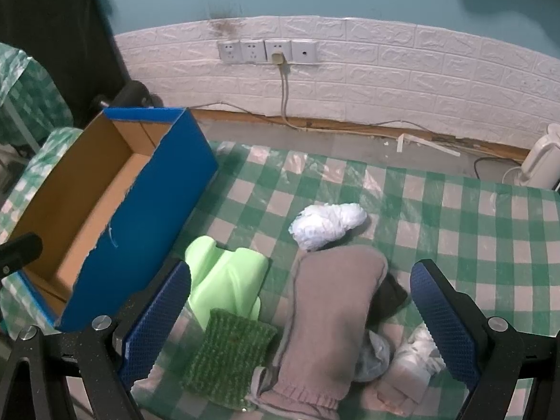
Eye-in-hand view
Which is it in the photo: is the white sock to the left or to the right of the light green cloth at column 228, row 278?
right

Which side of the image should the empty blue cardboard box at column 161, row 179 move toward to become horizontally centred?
right

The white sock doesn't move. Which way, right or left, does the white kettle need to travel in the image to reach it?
left

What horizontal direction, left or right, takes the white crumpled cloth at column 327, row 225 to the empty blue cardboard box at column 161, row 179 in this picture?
left

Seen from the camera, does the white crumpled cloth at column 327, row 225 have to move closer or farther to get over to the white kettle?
farther

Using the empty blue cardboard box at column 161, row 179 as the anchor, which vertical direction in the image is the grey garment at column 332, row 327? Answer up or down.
down

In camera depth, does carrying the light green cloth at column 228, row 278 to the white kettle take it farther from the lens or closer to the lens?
farther

